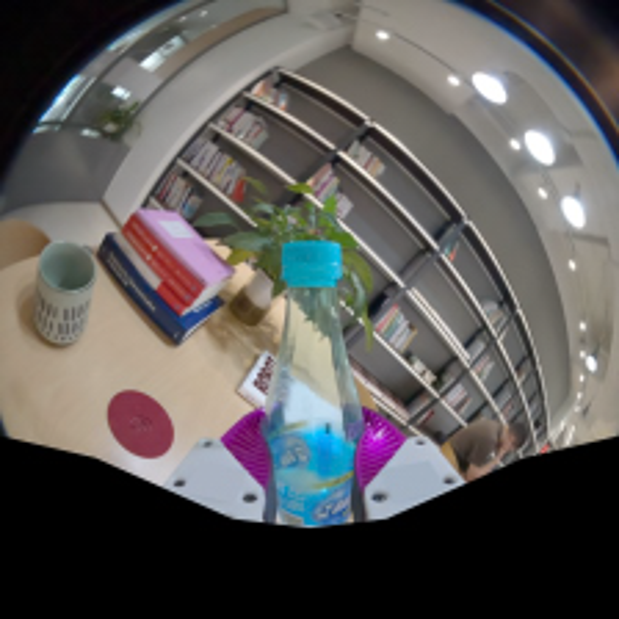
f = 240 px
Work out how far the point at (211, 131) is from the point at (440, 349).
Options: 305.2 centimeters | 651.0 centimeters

305.2 centimeters

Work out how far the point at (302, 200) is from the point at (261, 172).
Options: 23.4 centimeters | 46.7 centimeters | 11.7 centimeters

46.7 centimeters

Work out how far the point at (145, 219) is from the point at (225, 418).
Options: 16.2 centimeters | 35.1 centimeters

35.1 centimeters

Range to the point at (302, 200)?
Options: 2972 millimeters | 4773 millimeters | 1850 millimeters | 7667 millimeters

1850 millimeters

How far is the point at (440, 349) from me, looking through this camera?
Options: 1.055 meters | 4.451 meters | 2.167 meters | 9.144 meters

2.167 meters

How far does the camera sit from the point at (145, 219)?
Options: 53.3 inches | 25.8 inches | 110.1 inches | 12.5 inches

12.5 inches

